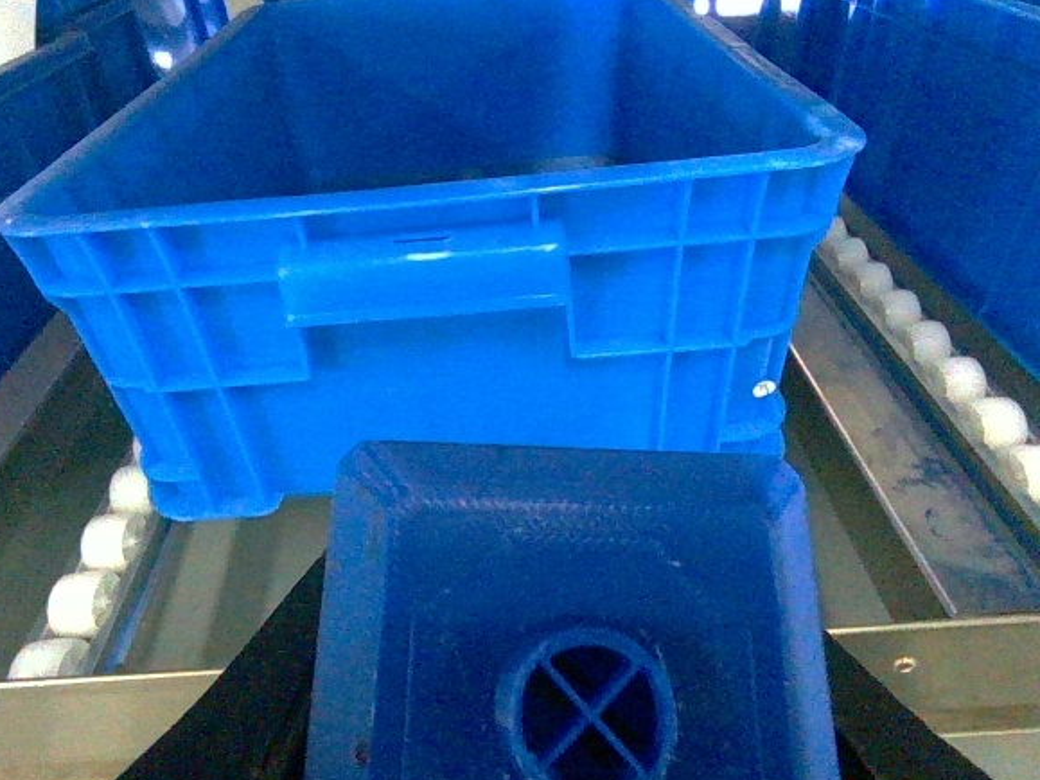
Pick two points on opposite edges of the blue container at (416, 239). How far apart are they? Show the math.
Physical size ≈ 29.4 cm
Edge pixels: (40, 285), (839, 189)
Size in the image = √((839 − 40)² + (285 − 189)²) = 805 px
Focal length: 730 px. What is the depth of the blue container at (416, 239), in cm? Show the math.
Distance = focal length × physical size ÷ size in the image = 730 × 29.4 ÷ 805 = 26.7 cm
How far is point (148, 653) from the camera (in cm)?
33.9
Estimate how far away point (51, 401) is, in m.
0.438
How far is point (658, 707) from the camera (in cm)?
5.8
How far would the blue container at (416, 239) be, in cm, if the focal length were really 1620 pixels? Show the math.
Distance = focal length × physical size ÷ size in the image = 1620 × 29.4 ÷ 805 = 59.2 cm
